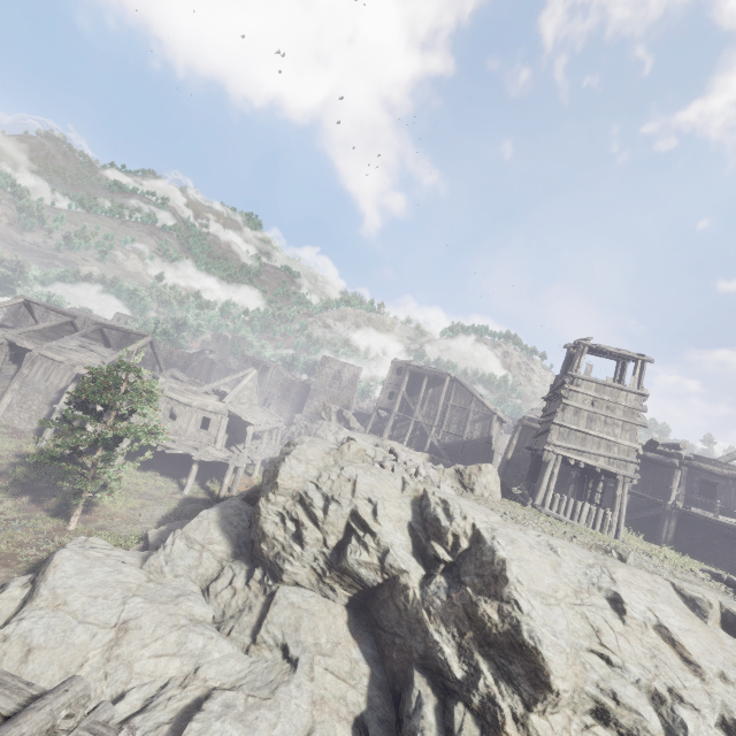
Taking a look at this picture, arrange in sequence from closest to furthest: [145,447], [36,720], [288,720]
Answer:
[36,720], [288,720], [145,447]

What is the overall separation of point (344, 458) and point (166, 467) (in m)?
17.9

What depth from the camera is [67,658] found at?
864 cm

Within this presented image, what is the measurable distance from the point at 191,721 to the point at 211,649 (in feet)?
7.12

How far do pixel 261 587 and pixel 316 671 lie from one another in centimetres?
304

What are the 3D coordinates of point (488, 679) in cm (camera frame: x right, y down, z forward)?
(259, 670, 793)

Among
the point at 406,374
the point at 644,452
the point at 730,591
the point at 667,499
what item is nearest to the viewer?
the point at 730,591

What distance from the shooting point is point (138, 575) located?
444 inches

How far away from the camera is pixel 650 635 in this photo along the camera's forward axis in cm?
892

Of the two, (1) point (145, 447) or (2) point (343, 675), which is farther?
(1) point (145, 447)

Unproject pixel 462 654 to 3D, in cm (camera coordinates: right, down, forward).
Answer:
(217, 656, 841)

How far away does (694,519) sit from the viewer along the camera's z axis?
20.2m

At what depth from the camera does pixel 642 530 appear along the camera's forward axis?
2134 cm

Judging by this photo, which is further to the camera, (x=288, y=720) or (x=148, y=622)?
(x=148, y=622)

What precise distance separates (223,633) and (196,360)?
42.6 m

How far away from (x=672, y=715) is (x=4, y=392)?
3895cm

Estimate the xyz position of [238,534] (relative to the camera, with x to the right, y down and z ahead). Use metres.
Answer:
(-4.69, 6.02, 13.33)

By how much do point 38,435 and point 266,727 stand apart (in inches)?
1075

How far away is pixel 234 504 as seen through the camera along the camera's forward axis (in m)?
14.9

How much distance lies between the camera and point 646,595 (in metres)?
9.88

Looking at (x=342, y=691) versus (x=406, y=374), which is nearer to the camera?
(x=342, y=691)

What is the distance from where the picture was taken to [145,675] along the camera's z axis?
856 centimetres

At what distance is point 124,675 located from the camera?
27.7 feet
